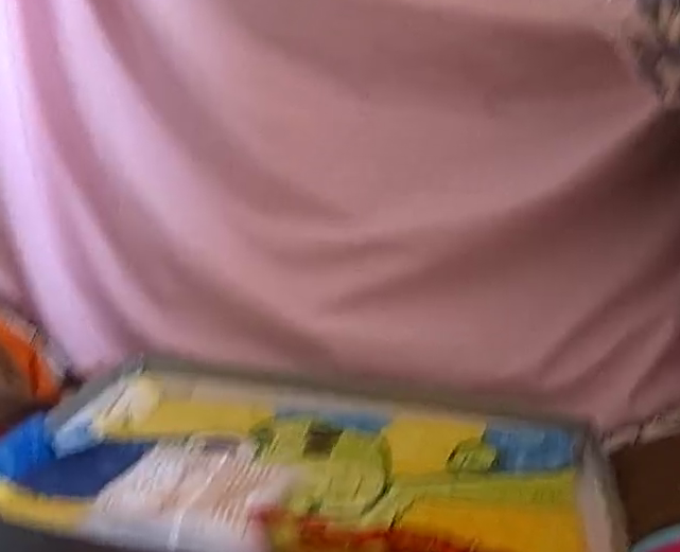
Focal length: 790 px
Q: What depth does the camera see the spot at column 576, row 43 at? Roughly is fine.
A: About 635 mm.
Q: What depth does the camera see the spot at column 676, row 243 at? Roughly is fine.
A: The camera is 635 mm from the spot at column 676, row 243.
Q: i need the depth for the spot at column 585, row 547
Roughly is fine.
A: Looks like 422 mm.
